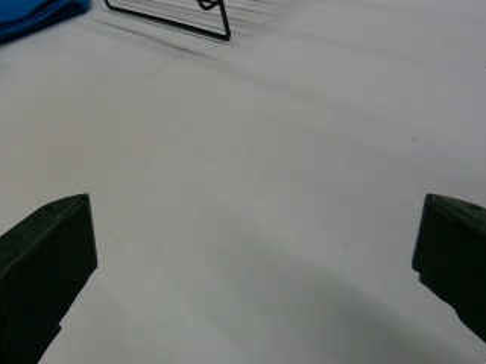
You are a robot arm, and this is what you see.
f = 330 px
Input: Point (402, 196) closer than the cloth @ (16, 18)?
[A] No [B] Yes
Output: [B]
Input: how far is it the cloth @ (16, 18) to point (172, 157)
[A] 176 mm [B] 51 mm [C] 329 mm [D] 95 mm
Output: [C]
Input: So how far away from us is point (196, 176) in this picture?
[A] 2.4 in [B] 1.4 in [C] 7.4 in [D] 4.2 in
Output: [C]
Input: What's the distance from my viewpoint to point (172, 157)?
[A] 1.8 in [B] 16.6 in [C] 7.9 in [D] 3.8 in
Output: [C]
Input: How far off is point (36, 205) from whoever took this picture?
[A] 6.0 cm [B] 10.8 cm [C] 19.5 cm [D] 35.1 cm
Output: [C]
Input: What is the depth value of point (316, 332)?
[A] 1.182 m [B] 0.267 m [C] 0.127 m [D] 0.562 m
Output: [C]
